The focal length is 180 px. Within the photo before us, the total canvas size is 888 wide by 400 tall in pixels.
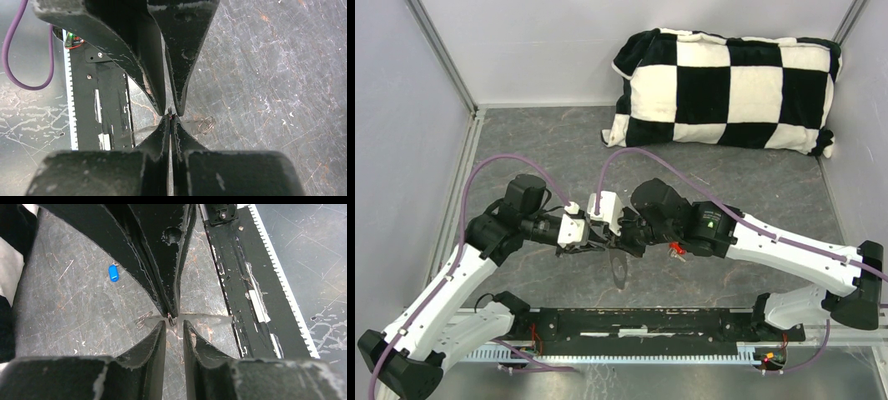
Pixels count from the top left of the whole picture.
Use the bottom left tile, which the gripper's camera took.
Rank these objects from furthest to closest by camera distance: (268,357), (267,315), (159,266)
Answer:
1. (267,315)
2. (268,357)
3. (159,266)

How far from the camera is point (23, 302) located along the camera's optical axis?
0.474 meters

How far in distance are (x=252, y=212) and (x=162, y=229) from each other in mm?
452

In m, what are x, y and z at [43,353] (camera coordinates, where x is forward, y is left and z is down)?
(0.413, 0.313, 0.121)

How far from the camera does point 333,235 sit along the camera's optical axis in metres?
0.371

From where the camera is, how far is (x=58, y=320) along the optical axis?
0.435m

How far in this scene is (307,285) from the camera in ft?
1.144

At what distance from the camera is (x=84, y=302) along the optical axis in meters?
0.437

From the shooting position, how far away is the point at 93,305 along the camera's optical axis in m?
0.429

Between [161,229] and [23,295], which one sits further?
[23,295]

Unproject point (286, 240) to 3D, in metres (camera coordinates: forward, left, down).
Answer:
(0.388, -0.244, -0.137)

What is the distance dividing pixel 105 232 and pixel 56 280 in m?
0.507

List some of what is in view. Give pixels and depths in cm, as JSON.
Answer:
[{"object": "blue-headed key", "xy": [114, 272], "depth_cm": 44.3}]

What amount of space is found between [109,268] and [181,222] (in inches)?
16.76

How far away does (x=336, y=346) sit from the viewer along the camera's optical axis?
0.307 meters

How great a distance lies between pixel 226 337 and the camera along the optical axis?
0.350 metres

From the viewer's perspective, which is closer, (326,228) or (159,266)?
(159,266)

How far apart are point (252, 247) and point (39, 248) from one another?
1.967ft
